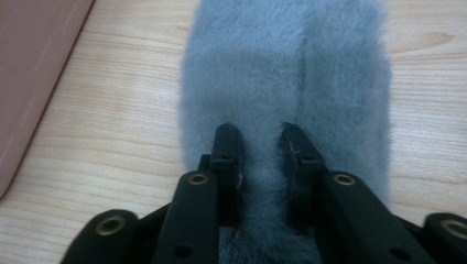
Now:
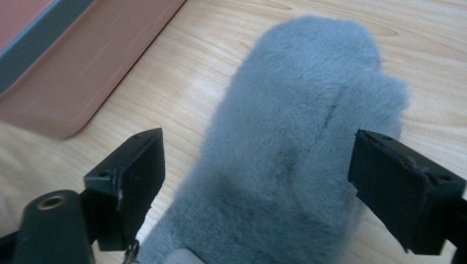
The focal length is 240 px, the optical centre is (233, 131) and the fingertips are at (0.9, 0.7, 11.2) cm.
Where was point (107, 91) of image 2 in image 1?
[26, 133]
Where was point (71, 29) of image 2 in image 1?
out of view
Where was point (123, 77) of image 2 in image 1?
[44, 109]
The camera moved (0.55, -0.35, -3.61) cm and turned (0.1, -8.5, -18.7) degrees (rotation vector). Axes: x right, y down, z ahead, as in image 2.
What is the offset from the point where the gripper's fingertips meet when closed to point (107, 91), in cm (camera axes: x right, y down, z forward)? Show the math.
Same point in image 1: (26, 133)
Lens distortion: small
Corrected for the turn = (26, 133) rotated by (-0.1, 8.5, 18.7) degrees = (90, 79)
Disparity in x = 90 - 107 = -17 px
Pixels from centre = 90 - 233 = -143 px
Depth = (focal length * move right - pixels from centre * move ahead) / disparity = (240 * 0.55 - (-143) * (-3.61)) / (-17) = (132 - 516.23) / (-17) = -384.23 / (-17) = 22.6 cm
Right of the camera = (x - centre x) * depth / focal length = (107 - 233) * 22.6 / 240 = -11.9 cm
Down from the camera = (y - centre y) * depth / focal length = (91 - 131) * 22.6 / 240 = -3.8 cm
From the fingertips = (right, down, depth) - fingertips = (-11.9, -3.8, 22.6) - (0.9, 0.7, 11.2) = (-12.8, -4.5, 11.4) cm
Would closing now pinch that exact spot? no
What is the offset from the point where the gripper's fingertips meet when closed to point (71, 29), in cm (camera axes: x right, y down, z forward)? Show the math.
Same point in image 1: out of view, so can't triangulate
Estimated depth: about 16.9 cm
Right of the camera = (x - centre x) * depth / focal length = (71 - 233) * 16.9 / 240 = -11.4 cm
Down from the camera = (y - centre y) * depth / focal length = (29 - 131) * 16.9 / 240 = -7.2 cm
From the fingertips = (right, down, depth) - fingertips = (-11.4, -7.2, 16.9) - (0.9, 0.7, 11.2) = (-12.3, -7.9, 5.7) cm
Would closing now pinch that exact spot? no
